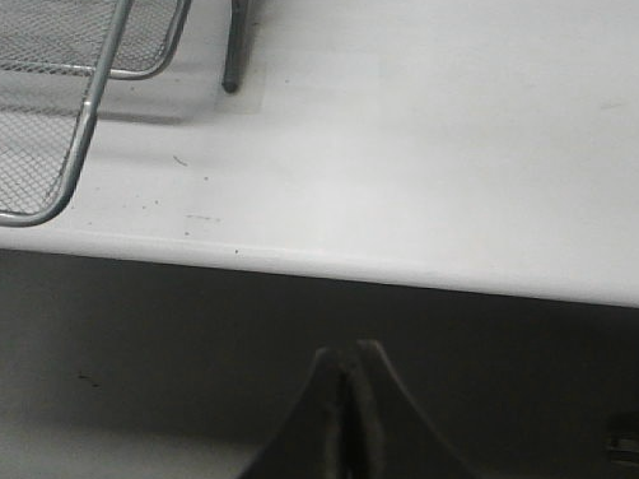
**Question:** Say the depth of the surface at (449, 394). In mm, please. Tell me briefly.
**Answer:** 1035 mm from the camera.

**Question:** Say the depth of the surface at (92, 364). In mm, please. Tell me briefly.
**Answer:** 1110 mm from the camera.

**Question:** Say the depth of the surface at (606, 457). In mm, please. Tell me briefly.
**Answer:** 976 mm from the camera.

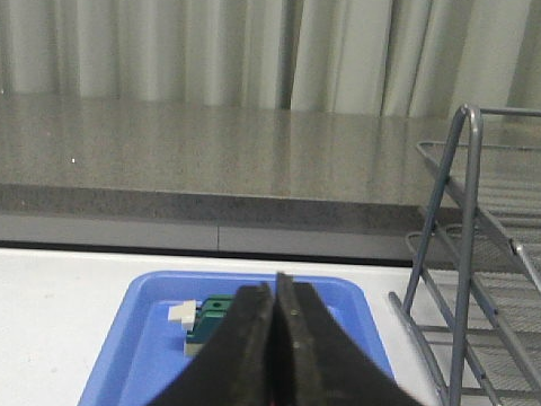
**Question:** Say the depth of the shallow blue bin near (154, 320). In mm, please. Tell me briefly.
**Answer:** 615 mm from the camera.

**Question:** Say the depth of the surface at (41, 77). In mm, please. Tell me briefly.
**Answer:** 1288 mm from the camera.

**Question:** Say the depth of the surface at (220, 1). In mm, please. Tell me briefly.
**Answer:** 1190 mm from the camera.

